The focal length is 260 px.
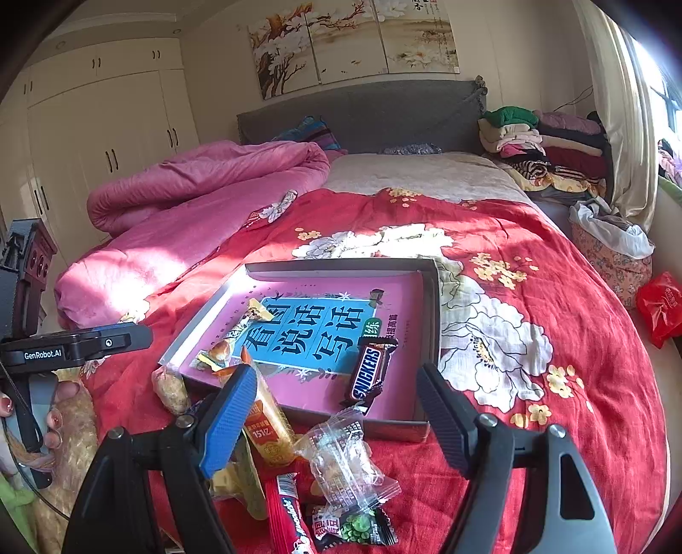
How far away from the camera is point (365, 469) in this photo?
0.137 m

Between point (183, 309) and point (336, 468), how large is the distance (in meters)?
0.377

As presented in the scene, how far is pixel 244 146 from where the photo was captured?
888mm

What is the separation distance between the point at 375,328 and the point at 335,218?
0.382 meters

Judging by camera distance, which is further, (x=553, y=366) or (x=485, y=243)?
(x=485, y=243)

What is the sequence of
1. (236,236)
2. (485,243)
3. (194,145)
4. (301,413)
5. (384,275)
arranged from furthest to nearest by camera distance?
(194,145)
(236,236)
(485,243)
(384,275)
(301,413)

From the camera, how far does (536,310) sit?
0.248 meters

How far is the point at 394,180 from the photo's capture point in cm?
90.2

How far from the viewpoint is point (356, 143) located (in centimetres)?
180.2

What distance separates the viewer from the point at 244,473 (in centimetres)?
16.9

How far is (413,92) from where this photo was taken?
1.444m

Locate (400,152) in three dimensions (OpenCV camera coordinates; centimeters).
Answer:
(43.5, -101.6, 158.3)

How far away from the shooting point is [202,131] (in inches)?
86.27

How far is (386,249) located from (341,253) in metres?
0.076

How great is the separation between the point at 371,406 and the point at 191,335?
25.2cm

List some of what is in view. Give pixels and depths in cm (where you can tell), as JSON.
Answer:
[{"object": "orange pack", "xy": [269, 425], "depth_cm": 17.1}, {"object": "clear pack", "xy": [341, 460]}, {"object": "red bag", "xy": [660, 307]}, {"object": "green pea pack", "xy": [358, 529]}, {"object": "red stick pack", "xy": [287, 511], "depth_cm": 12.5}, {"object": "grey headboard", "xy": [383, 115], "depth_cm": 161.8}]

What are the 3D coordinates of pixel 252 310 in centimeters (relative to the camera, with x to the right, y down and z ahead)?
(-10.8, 1.5, 31.8)

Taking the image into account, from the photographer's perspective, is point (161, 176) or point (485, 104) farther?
point (485, 104)
